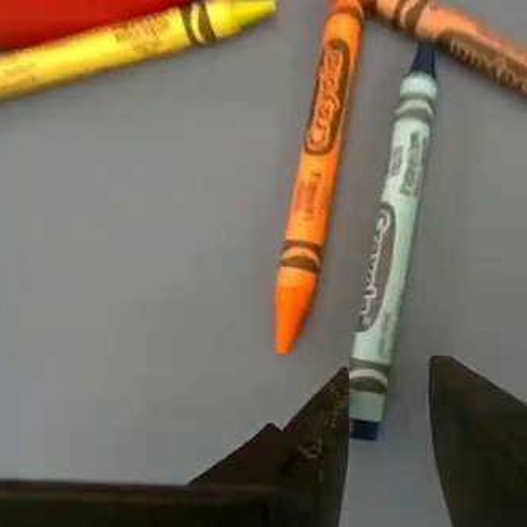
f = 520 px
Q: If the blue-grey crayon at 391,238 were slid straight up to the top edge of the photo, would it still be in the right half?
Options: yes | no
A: yes
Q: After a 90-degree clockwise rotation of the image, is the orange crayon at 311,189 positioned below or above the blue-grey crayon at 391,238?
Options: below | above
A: above
